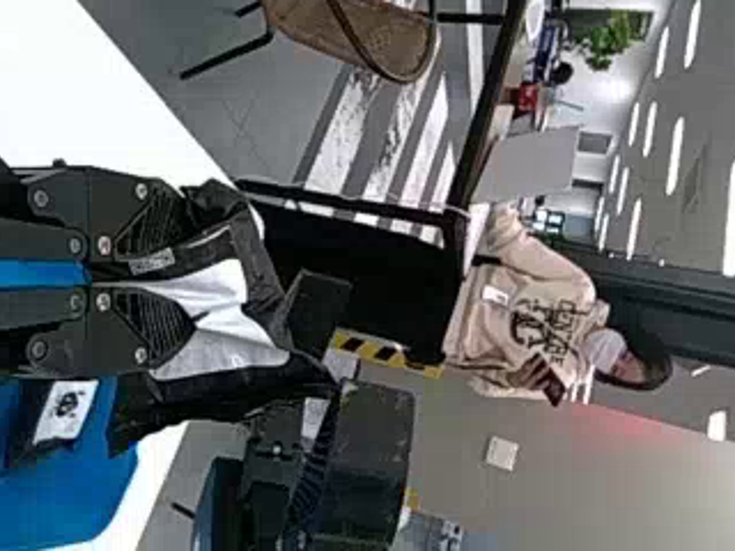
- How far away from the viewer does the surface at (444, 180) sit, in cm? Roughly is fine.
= 536
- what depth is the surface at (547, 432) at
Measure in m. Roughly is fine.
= 2.28
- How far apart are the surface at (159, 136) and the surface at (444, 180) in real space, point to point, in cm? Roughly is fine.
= 502
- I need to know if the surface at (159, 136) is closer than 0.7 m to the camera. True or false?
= true
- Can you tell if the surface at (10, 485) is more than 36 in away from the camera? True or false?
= false
